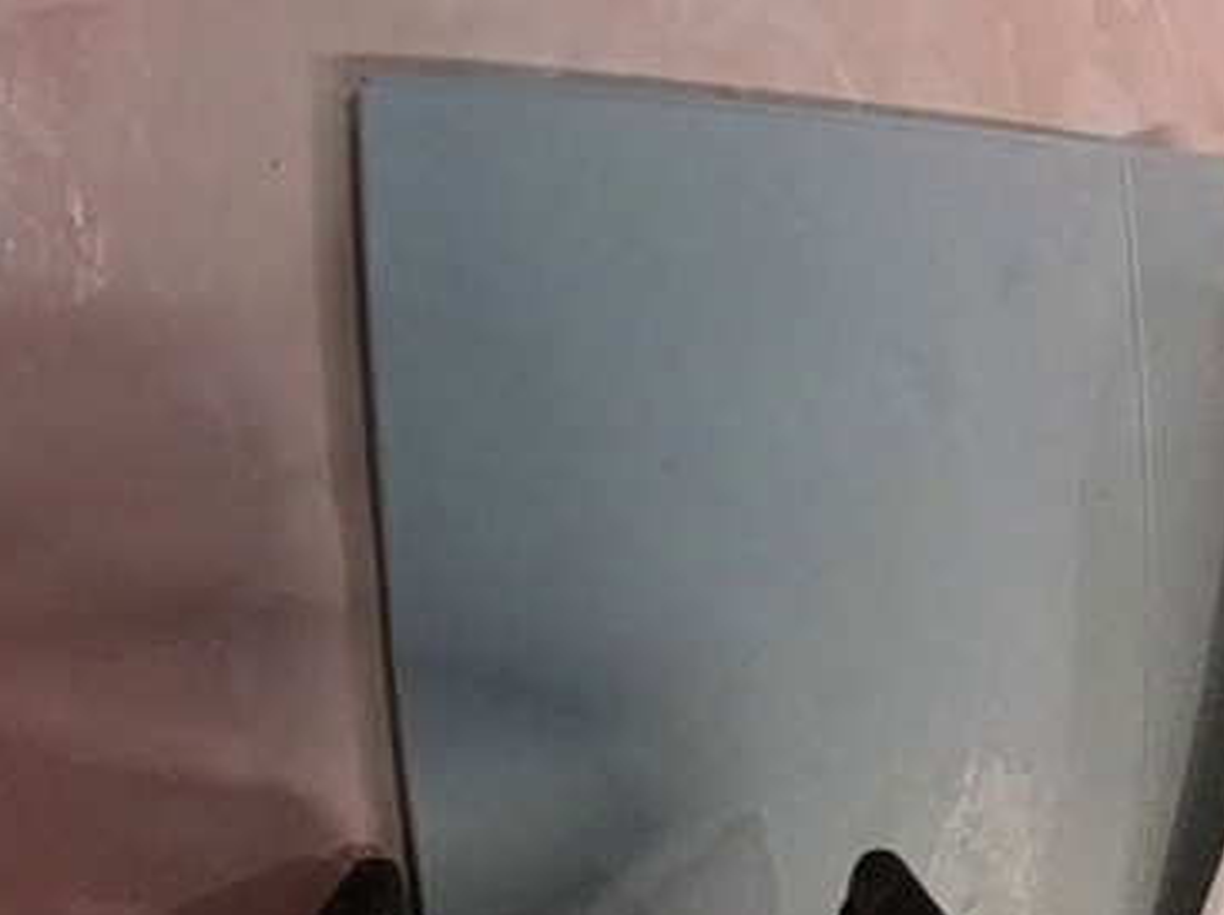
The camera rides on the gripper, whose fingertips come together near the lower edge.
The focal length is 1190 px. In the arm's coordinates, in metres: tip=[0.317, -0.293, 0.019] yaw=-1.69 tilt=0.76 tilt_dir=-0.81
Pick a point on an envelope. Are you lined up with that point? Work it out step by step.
Envelope: at (776, 521)
Where the gripper would land, going straight down: (559, 867)
Gap right in the image ≈ 0.026 m
Gap up in the image ≈ 0.032 m
Image right, in the arm's axes = (cos(yaw), sin(yaw)) = (cos(-1.69), sin(-1.69)) = (-0.119, -0.993)
Image up, in the arm's axes = (-sin(yaw), cos(yaw)) = (0.993, -0.119)
Move = gap right × image right + gap up × image up = 0.026 × (-0.119, -0.993) + 0.032 × (0.993, -0.119) = (0.029, -0.030) m
Goal = tip + move = (0.317, -0.293) + (0.029, -0.030) = (0.346, -0.323) m
Distance to move = √(0.029² + (-0.030)²) = 0.042 m
Lined up (within 0.02 m)? 0.042 ≥ 0.02, so no
